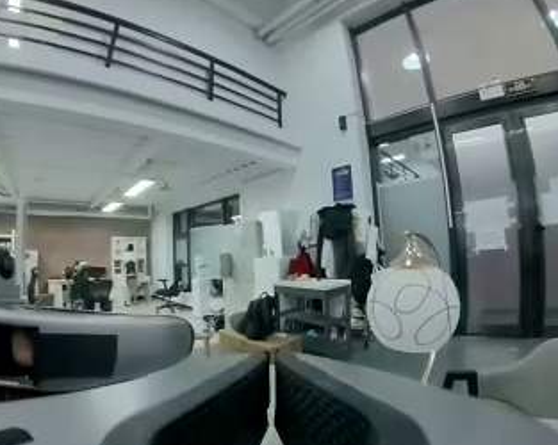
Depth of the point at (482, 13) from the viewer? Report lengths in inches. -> 90.0in
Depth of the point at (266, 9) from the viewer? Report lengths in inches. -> 150.1in
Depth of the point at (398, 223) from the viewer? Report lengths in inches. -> 122.4in
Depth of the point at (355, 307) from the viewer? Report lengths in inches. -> 114.2in
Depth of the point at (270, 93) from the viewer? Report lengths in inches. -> 151.0in
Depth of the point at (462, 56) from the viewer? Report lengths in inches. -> 99.2in
